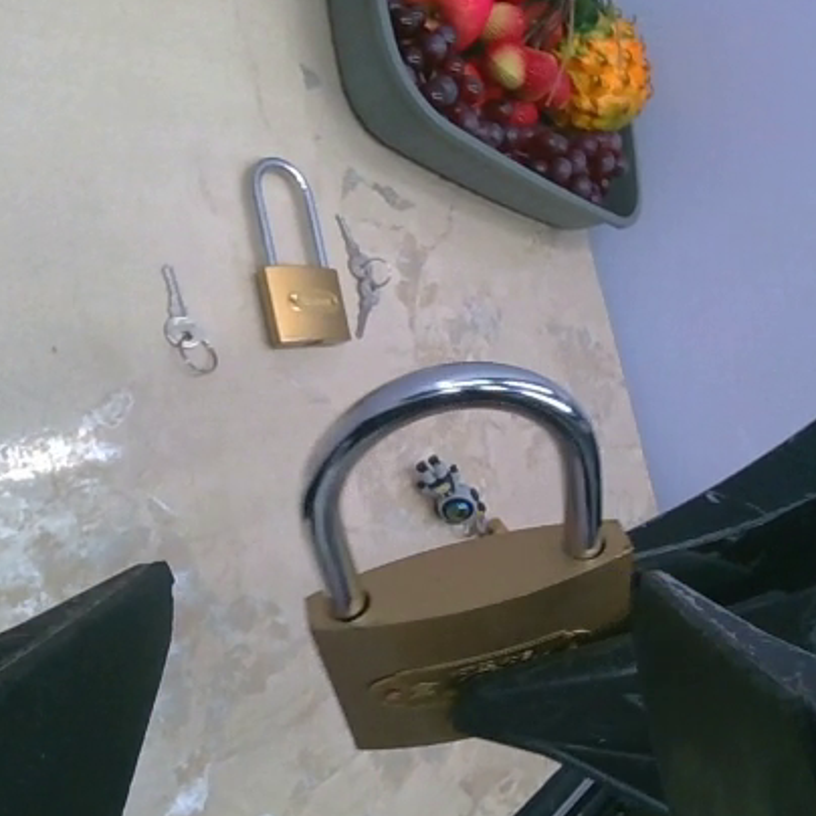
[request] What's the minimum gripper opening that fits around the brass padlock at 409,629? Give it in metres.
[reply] about 0.062 m
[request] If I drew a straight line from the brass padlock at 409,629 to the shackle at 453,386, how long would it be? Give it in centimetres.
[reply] about 5.2 cm
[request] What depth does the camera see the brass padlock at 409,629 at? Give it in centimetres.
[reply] about 15.4 cm
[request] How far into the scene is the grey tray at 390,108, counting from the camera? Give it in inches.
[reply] about 20.4 in
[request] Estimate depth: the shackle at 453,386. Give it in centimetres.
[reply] about 13.0 cm
